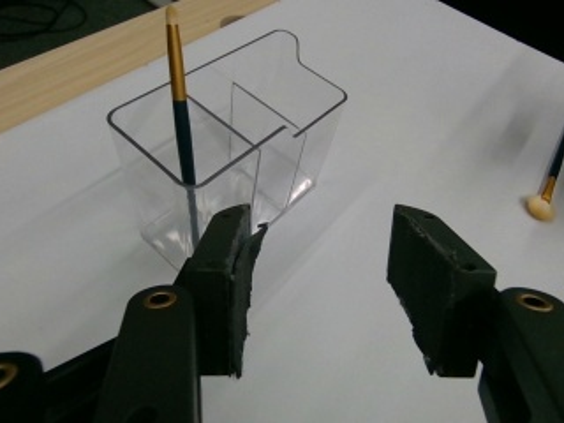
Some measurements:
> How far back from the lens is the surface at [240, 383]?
8.5 inches.
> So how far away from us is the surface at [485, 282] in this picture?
2.7 inches.
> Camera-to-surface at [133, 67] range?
15.2 inches.
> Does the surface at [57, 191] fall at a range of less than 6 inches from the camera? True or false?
False.
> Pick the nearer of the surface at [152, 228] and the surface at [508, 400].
The surface at [508, 400].
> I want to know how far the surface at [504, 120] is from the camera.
15.5 inches.
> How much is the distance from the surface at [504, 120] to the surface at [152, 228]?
14.4 inches.
